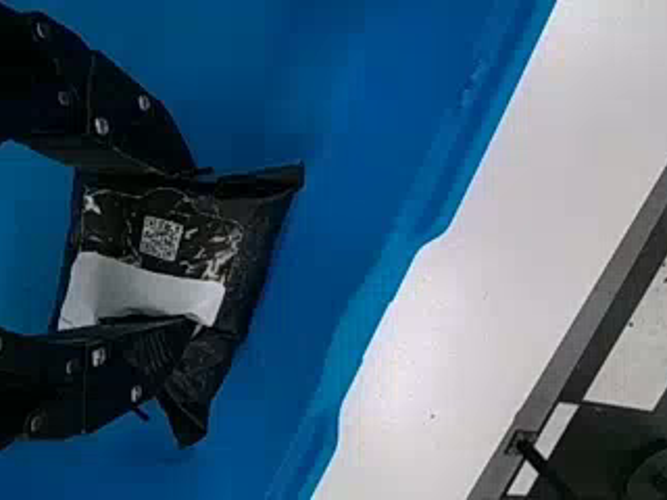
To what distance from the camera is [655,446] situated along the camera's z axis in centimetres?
181.8

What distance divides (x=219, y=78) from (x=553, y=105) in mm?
169

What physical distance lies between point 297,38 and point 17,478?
230mm

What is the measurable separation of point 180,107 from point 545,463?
64.82 inches

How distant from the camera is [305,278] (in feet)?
0.618

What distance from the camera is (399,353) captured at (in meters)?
0.262

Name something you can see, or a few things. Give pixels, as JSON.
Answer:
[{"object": "black packet", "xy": [171, 242]}]

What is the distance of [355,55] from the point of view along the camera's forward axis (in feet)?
0.626

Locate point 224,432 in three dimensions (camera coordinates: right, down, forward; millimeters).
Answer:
(-53, 88, 218)

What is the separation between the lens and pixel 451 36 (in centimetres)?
14.9

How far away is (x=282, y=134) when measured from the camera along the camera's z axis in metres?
0.196

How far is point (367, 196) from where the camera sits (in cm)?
16.7

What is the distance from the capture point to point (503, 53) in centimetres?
13.7

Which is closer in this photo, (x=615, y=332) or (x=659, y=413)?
(x=615, y=332)

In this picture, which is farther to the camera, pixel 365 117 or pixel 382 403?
pixel 382 403

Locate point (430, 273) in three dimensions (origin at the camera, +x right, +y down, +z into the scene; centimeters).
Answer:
(5.4, 1.3, 24.9)

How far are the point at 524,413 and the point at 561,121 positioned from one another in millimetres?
1494
